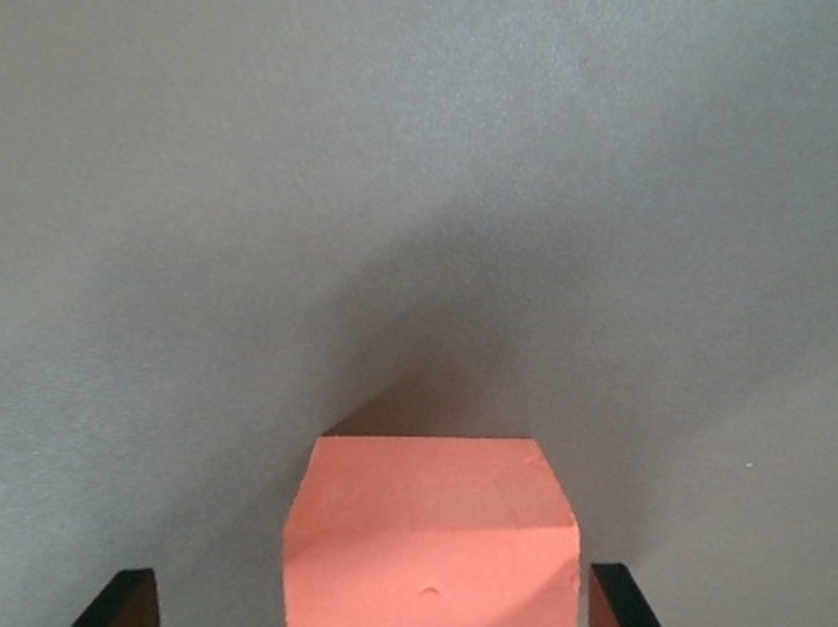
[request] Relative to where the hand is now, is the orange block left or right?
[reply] From what I can see, right.
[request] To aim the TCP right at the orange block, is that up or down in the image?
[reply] Up, as the camera sees it.
